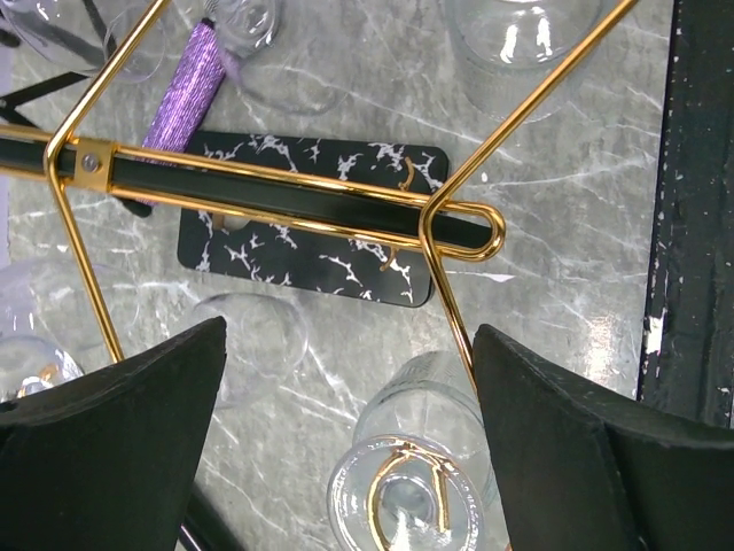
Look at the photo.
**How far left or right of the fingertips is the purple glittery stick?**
left by 15.8 cm

